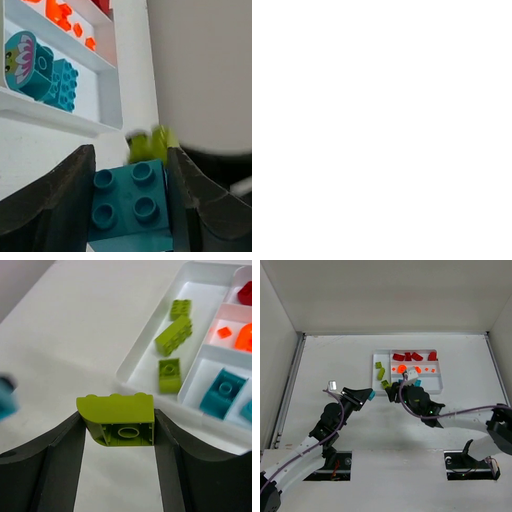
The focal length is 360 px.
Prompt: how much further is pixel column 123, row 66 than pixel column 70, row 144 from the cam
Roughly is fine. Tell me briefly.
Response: 222 millimeters behind.

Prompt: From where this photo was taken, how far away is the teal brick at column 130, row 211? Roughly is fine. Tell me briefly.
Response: Roughly 135 millimeters from the viewpoint.

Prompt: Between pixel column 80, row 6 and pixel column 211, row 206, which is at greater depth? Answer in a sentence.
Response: The more distant is pixel column 80, row 6.

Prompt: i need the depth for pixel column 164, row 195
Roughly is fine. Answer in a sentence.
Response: It's roughly 138 millimeters from the lens.

